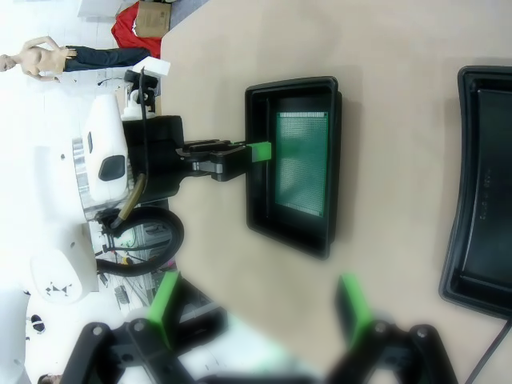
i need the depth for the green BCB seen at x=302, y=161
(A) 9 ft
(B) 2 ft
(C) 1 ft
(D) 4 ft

(C) 1 ft

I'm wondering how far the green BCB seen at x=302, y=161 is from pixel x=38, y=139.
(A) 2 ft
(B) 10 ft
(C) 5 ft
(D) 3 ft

(B) 10 ft

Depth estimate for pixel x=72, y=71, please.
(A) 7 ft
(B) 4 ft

(A) 7 ft

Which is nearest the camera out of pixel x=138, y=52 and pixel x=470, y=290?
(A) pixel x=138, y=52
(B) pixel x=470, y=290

(B) pixel x=470, y=290

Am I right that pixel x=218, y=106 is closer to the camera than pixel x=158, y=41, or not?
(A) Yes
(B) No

(A) Yes

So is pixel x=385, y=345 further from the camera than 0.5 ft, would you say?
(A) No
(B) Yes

(A) No

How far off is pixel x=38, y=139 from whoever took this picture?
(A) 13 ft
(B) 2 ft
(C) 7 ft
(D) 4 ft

(C) 7 ft

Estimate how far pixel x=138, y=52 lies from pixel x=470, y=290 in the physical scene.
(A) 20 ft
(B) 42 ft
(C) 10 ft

(C) 10 ft

